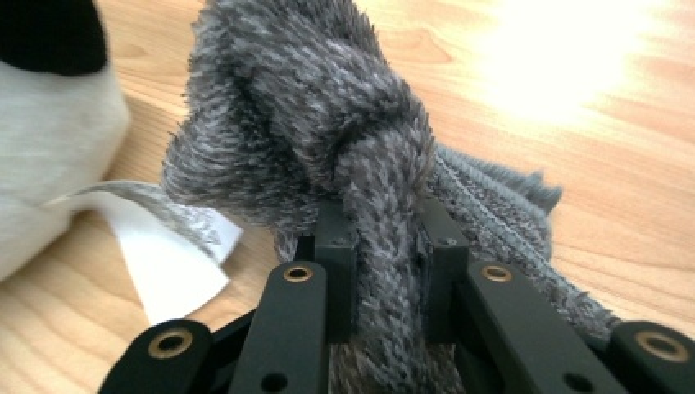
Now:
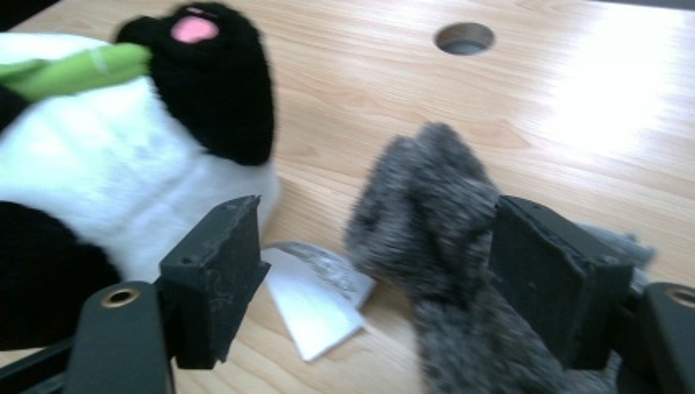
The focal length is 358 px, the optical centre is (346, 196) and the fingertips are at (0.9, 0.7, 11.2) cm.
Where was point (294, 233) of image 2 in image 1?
[156, 174]
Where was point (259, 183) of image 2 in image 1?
[69, 99]
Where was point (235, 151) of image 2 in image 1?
[6, 47]
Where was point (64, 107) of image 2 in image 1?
out of view
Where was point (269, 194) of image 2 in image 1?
[99, 118]
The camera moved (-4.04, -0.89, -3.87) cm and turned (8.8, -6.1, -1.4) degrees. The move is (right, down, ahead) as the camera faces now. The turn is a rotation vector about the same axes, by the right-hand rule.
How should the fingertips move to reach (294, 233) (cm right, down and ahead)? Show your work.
Same point in image 1: (156, 174)
Lens distortion: small
Corrected for the turn = (156, 174) rotated by (-8.8, 6.1, 1.4) degrees = (202, 225)
Parallax in x = 202 - 294 = -92 px
Pixels from centre = 202 - 346 = -144 px
Depth = (focal length * move right - pixels from centre * move ahead) / parallax = (358 * (-4.04) - (-144) * (-3.87)) / (-92) = (-1446.32 - 557.28) / (-92) = -2003.6 / (-92) = 21.8 cm
Right of the camera = (x - centre x) * depth / focal length = (294 - 346) * 21.8 / 358 = -3.2 cm
Down from the camera = (y - centre y) * depth / focal length = (233 - 196) * 21.8 / 358 = 2.3 cm
From the fingertips = (right, down, depth) - fingertips = (-3.2, 2.3, 21.8) - (0.9, 0.7, 11.2) = (-4.1, 1.6, 10.6) cm
Between the fingers? no
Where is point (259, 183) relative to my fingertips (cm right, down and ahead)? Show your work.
Same point in image 1: (69, 99)
Lens distortion: small
Corrected for the turn = (69, 99) rotated by (-8.8, 6.1, 1.4) degrees = (134, 155)
Parallax in x = 134 - 259 = -125 px
Pixels from centre = 134 - 346 = -212 px
Depth = (focal length * move right - pixels from centre * move ahead) / parallax = (358 * (-4.04) - (-212) * (-3.87)) / (-125) = (-1446.32 - 820.44) / (-125) = -2266.76 / (-125) = 18.1 cm
Right of the camera = (x - centre x) * depth / focal length = (259 - 346) * 18.1 / 358 = -4.4 cm
Down from the camera = (y - centre y) * depth / focal length = (183 - 196) * 18.1 / 358 = -0.7 cm
From the fingertips = (right, down, depth) - fingertips = (-4.4, -0.7, 18.1) - (0.9, 0.7, 11.2) = (-5.3, -1.4, 6.9) cm
Between the fingers? no
